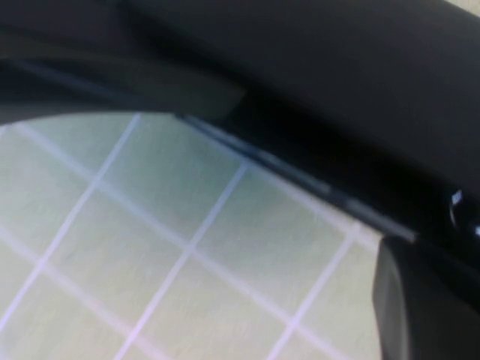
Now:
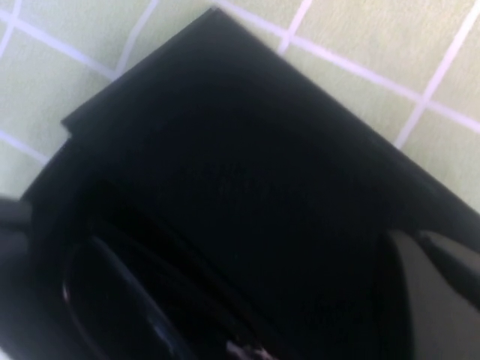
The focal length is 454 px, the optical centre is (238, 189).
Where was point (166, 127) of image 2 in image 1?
out of view
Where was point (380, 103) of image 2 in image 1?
out of view
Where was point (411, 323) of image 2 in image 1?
on the gripper
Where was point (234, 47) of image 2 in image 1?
out of view
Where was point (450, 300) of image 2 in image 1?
on the gripper
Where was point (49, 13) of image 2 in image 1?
out of view
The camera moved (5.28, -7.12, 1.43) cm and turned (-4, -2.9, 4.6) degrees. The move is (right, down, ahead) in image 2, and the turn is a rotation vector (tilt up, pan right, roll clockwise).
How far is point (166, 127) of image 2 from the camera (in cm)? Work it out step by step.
Same point in image 1: out of view, so can't triangulate
Depth ≈ 14.4 cm
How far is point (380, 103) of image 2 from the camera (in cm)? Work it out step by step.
Same point in image 1: out of view, so can't triangulate
Depth ≈ 14.0 cm
